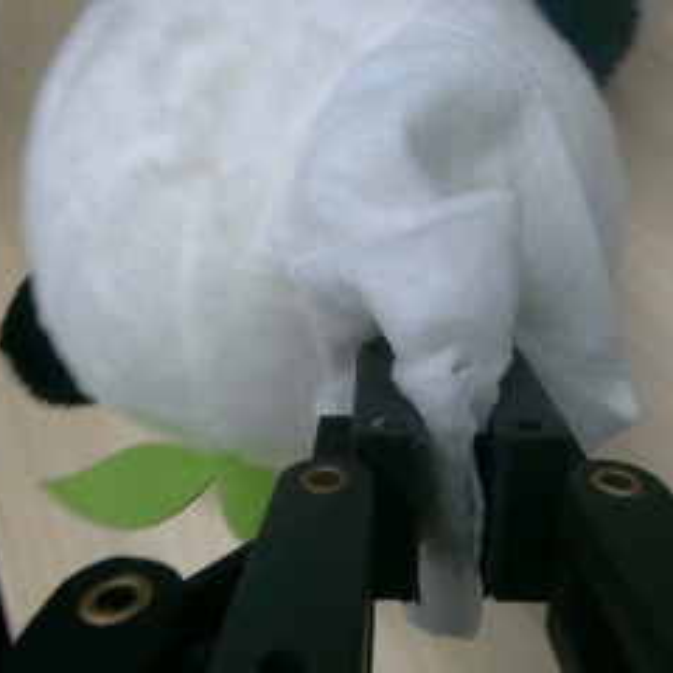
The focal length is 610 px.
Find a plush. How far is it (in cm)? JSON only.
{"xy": [326, 175], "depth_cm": 8.7}
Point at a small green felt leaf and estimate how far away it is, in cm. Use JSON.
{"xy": [136, 489], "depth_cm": 18.7}
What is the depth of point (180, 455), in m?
0.189
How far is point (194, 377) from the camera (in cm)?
10.5
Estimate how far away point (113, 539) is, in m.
0.180
